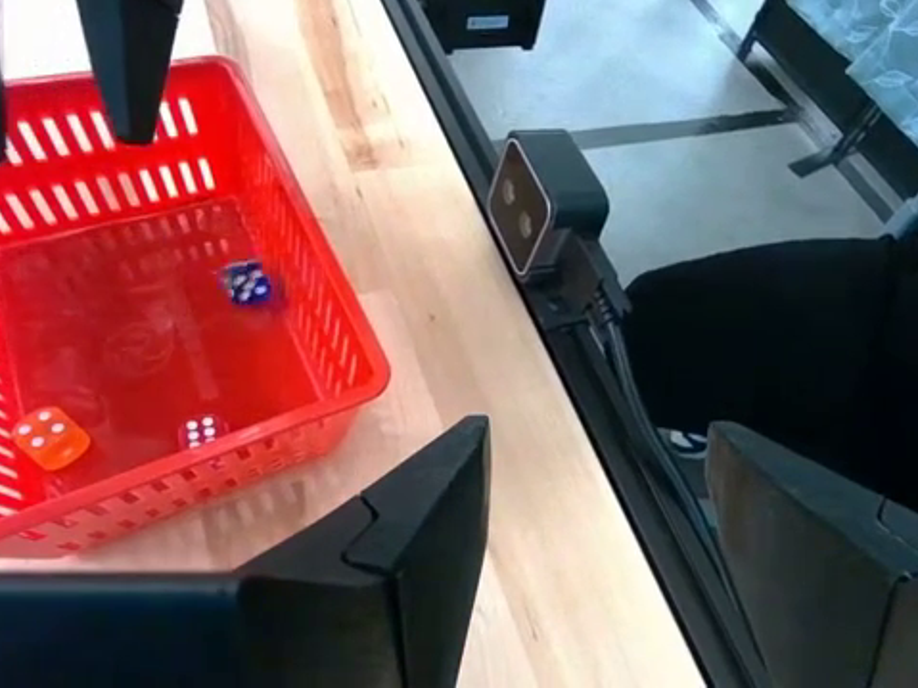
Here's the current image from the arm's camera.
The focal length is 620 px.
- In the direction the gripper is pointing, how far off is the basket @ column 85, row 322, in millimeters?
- about 112 mm
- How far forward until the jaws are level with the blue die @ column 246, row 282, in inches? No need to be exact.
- about 5 in
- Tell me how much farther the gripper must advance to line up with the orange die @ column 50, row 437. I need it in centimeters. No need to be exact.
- about 7 cm
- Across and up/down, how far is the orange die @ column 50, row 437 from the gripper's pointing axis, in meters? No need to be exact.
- left: 0.16 m and down: 0.03 m
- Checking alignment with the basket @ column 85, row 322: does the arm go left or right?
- left
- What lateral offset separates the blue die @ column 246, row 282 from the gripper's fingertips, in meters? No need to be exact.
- left: 0.12 m
